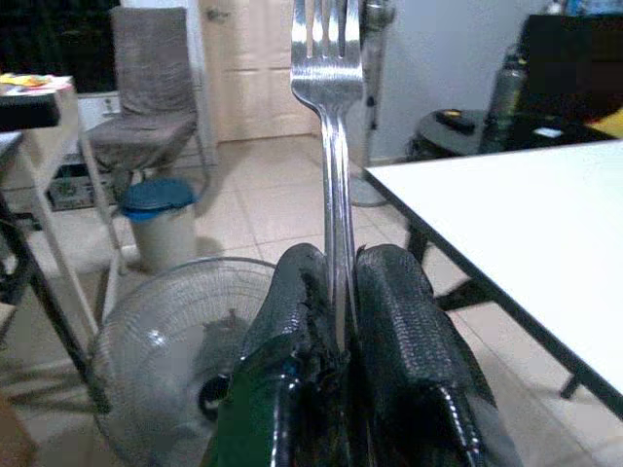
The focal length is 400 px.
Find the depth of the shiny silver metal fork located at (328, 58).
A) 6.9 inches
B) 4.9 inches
B

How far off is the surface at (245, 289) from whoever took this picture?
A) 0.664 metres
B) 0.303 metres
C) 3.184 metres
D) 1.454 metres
A

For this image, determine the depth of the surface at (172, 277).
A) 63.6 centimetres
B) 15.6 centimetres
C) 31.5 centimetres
A

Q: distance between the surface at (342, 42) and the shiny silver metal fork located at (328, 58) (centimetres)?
0.8 centimetres

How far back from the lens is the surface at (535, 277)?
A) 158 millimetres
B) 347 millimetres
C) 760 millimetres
B

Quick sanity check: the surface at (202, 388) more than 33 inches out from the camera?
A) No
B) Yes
A

